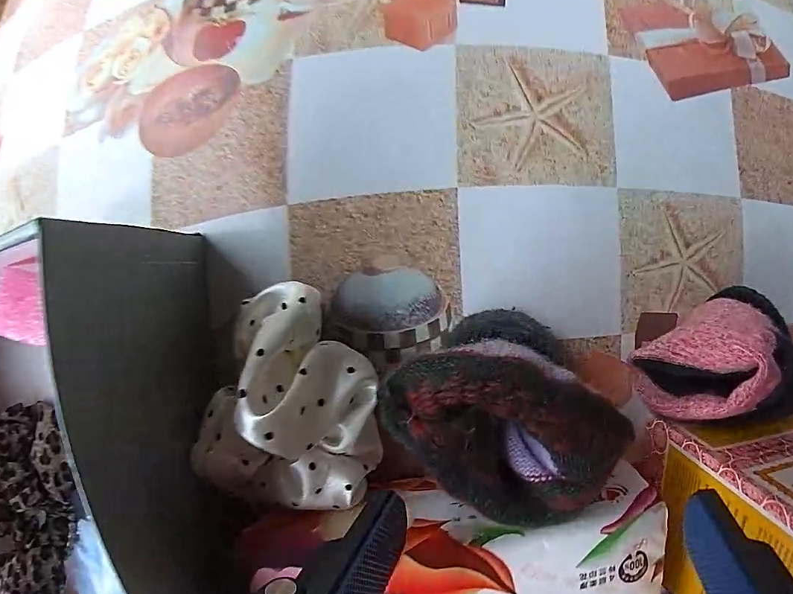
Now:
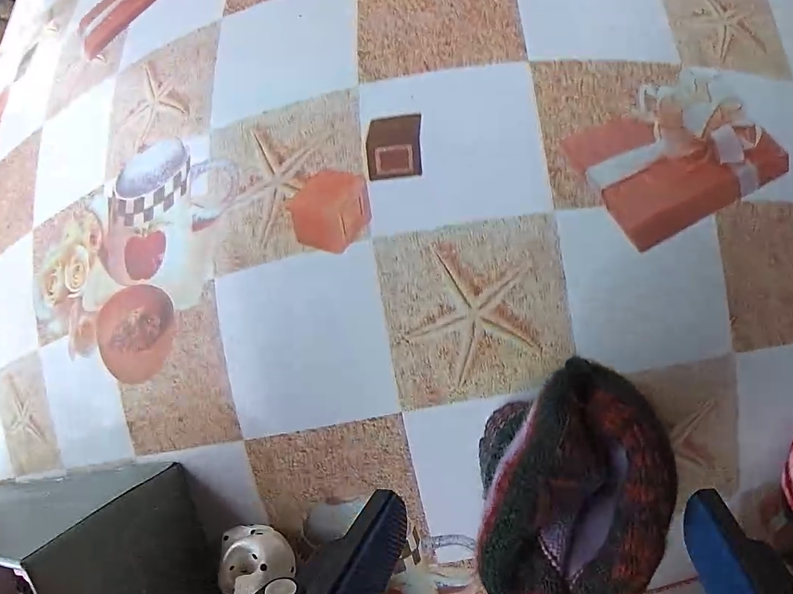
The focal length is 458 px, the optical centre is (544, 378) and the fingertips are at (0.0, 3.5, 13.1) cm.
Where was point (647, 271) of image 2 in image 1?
[676, 117]
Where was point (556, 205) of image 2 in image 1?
[610, 51]
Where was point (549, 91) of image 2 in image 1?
out of view
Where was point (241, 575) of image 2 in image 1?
[261, 329]
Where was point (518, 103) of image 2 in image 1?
out of view
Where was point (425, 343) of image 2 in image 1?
[489, 131]
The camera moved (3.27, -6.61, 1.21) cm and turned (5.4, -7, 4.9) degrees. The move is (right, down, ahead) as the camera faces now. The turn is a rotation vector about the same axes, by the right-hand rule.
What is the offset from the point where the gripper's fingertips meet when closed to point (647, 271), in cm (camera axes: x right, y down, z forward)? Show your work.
Match in image 1: (676, 117)
Lens distortion: too large to triangulate
Depth: about 16.4 cm
Right of the camera: about 3.8 cm
Down from the camera: about -4.0 cm
From the fingertips = (right, down, depth) - fingertips = (3.8, -4.0, 16.4) - (0.0, 3.5, 13.1) = (3.8, -7.5, 3.3) cm
If I closed now, would that point be between the fingertips? no
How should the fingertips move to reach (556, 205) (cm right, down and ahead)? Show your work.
Match in image 1: (610, 51)
Lens distortion: too large to triangulate
Depth: about 15.5 cm
Right of the camera: about 0.4 cm
Down from the camera: about -6.1 cm
From the fingertips = (right, down, depth) - fingertips = (0.4, -6.1, 15.5) - (0.0, 3.5, 13.1) = (0.4, -9.6, 2.4) cm
If I closed now, would that point be between the fingertips? no
